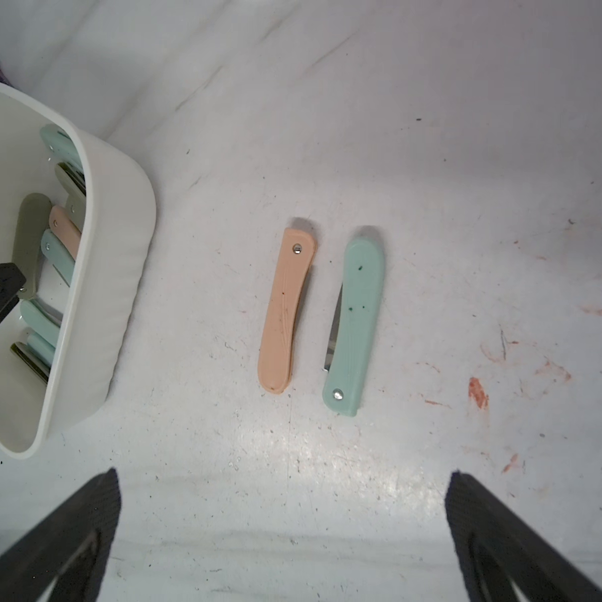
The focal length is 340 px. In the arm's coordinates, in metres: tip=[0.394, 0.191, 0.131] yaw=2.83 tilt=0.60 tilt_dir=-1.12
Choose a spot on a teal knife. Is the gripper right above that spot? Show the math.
Teal knife: pixel (363, 264)
Going straight down, the gripper lands at: (365, 387)
Gap right in the image ≈ -0.001 m
Gap up in the image ≈ 0.065 m
Image right, in the arm's axes = (cos(yaw), sin(yaw)) = (cos(2.83), sin(2.83)) = (-0.952, 0.307)
Image up, in the arm's axes = (-sin(yaw), cos(yaw)) = (-0.307, -0.952)
Move = gap right × image right + gap up × image up = -0.001 × (-0.952, 0.307) + 0.065 × (-0.307, -0.952) = (-0.019, -0.062) m
Target = tip + move = (0.394, 0.191) + (-0.019, -0.062) = (0.375, 0.129) m
Distance to move = √((-0.019)² + (-0.062)²) = 0.065 m
Lined up (within 0.02 m)? 0.065 ≥ 0.02, so no
